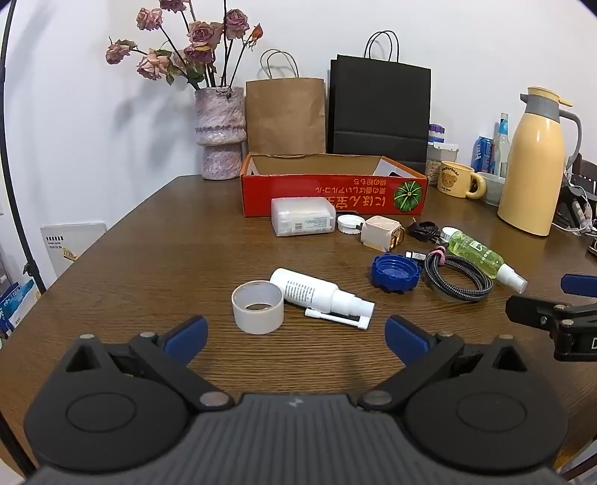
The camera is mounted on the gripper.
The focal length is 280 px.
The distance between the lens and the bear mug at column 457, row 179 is 60.0 centimetres.
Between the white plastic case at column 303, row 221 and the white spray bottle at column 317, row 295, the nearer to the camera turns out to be the white spray bottle.
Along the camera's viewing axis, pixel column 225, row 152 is 65.2 centimetres out.
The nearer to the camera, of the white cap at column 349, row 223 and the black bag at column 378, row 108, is the white cap.
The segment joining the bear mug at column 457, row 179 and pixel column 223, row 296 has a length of 61.9 centimetres.
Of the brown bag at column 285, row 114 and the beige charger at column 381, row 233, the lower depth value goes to the beige charger.
